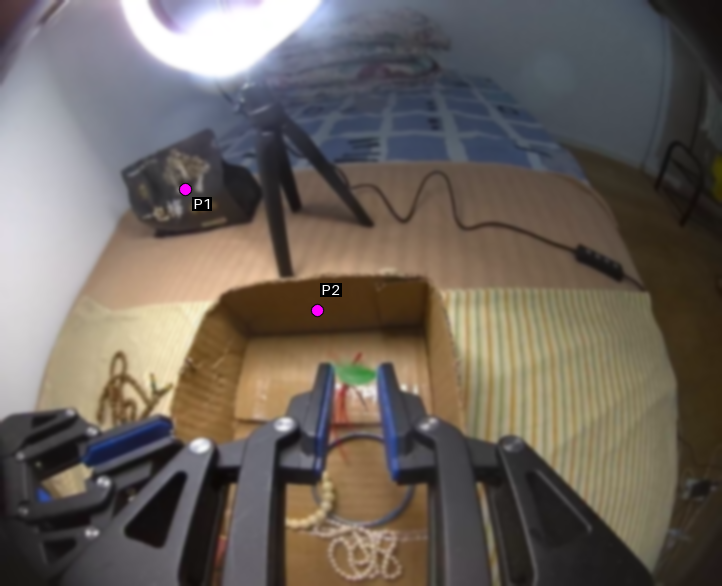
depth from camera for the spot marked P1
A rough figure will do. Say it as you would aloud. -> Thirteen inches
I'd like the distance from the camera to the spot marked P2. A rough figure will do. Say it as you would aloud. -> Eight inches
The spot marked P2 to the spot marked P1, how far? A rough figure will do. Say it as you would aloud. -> Twelve inches
